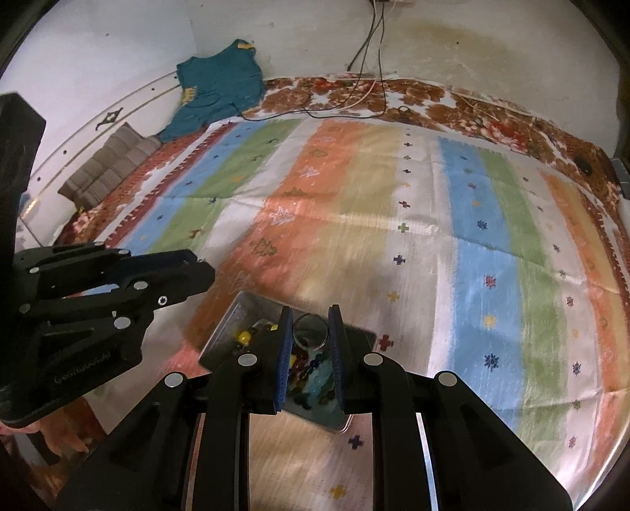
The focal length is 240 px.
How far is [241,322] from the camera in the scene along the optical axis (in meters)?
0.240

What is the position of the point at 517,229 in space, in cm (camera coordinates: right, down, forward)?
(36.3, -4.9, 31.8)

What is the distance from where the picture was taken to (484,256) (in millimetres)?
289

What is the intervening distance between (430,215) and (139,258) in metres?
0.378

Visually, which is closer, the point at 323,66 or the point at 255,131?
the point at 255,131

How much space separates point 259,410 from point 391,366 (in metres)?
0.046

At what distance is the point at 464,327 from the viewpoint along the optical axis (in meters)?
0.240

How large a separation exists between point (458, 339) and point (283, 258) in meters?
0.249

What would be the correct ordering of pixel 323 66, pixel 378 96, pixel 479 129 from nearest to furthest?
pixel 479 129
pixel 378 96
pixel 323 66

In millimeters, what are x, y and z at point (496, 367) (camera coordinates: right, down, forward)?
(211, 129, 200)

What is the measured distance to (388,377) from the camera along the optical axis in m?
0.068

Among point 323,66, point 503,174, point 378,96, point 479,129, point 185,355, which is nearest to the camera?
point 185,355

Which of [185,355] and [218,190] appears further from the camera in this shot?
[218,190]

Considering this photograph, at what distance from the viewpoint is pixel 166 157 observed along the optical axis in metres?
0.613

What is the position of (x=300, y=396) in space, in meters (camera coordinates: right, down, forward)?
(-0.014, 0.142, 0.217)

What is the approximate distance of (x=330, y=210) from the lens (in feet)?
1.243

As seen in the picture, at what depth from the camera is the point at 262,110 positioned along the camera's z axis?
73.1 cm

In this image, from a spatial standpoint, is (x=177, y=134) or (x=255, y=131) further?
(x=177, y=134)

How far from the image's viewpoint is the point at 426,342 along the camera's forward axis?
0.235 meters

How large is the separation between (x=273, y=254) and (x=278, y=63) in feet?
3.265

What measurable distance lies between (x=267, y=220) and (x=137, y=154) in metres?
0.641

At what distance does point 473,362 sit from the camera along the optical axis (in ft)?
0.693

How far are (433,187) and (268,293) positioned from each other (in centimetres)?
34.1
